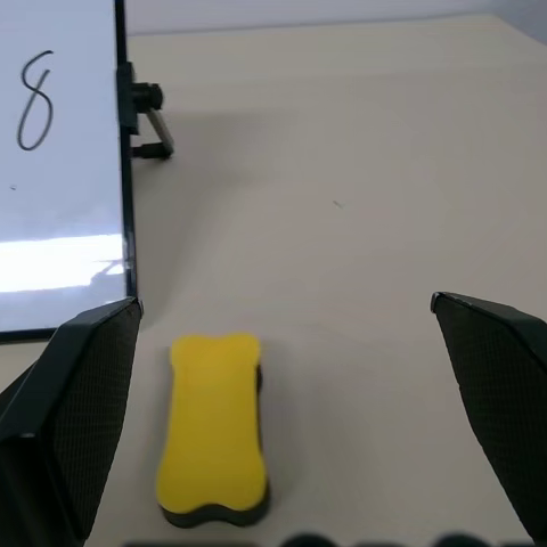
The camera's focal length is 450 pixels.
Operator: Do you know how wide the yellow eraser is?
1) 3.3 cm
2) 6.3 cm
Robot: 1
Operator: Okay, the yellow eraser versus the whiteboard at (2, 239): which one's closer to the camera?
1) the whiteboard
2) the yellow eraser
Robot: 2
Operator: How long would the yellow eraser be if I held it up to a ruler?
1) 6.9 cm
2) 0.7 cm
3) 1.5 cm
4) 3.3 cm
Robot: 1
